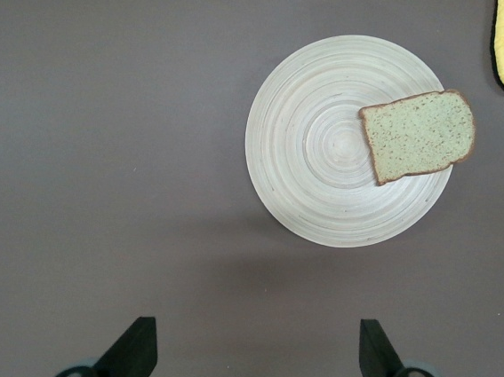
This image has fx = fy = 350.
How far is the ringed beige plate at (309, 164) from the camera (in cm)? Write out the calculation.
Physical size ≈ 30.0 cm
Edges: (334, 37), (358, 245)
Apparent size = sqrt((358 - 334)^2 + (245 - 37)^2) = 209 px
Depth = focal length * physical size / apparent size = 350 * 30.0 / 209 = 50.2 cm
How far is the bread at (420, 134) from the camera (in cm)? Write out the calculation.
Physical size ≈ 13.9 cm
Edges: (370, 147), (474, 121)
Apparent size = sqrt((474 - 370)^2 + (147 - 121)^2) = 107 px
Depth = focal length * physical size / apparent size = 350 * 13.9 / 107 = 45.5 cm
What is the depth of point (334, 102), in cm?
50.3
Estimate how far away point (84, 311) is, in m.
0.558
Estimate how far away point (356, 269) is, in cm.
55.5
